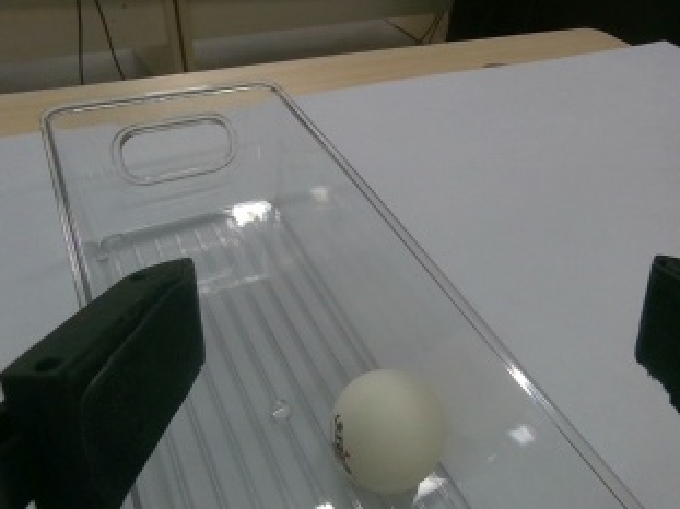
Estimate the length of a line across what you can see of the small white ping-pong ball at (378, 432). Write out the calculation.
Real span: about 3.7 cm
Edge pixels: (333, 432), (444, 432)
Span in the image = 444 - 333 = 111 px
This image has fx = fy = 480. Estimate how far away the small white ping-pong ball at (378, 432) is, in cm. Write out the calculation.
Distance = focal length * real span / span in the image = 480 * 3.7 / 111 = 16.0 cm
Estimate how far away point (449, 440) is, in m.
0.191
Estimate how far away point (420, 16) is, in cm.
172.3
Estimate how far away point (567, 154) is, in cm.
36.2
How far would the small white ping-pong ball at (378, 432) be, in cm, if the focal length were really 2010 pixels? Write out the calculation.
Distance = focal length * real span / span in the image = 2010 * 3.7 / 111 = 67.0 cm
